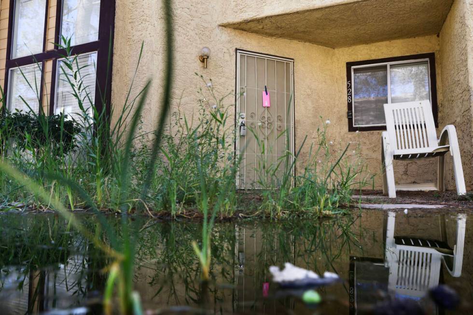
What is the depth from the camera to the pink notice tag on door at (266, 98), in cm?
538.7
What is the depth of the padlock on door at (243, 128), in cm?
510.4
